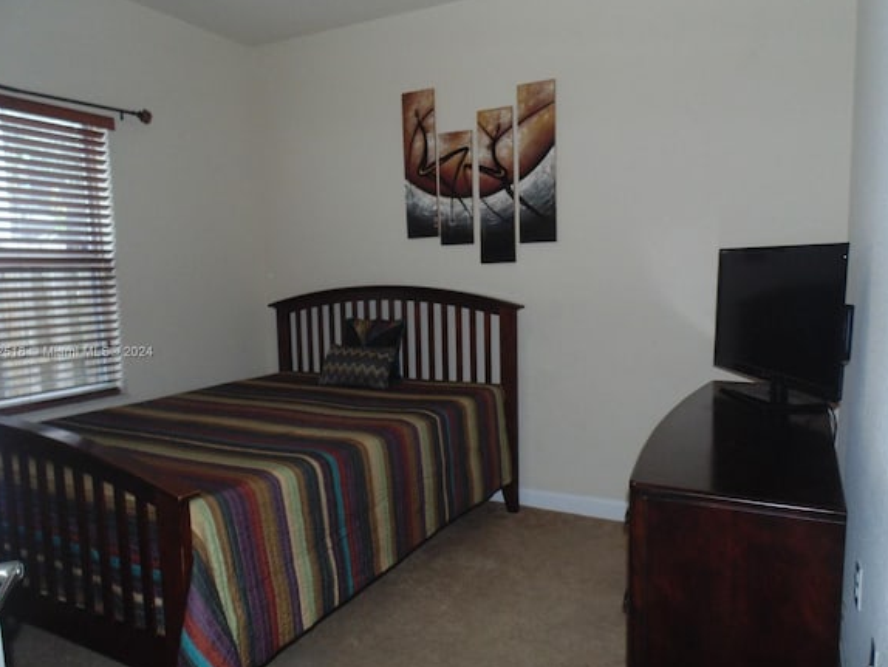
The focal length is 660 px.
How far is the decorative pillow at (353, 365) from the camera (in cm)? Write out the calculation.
Opposite edges: (321, 364), (396, 368)
Real span ≈ 36.7 cm
Span in the image = √((396 − 321)² + (368 − 364)²) = 75 px
Distance from the camera = focal length × real span ÷ span in the image = 660 × 36.7 ÷ 75 = 323.0 cm
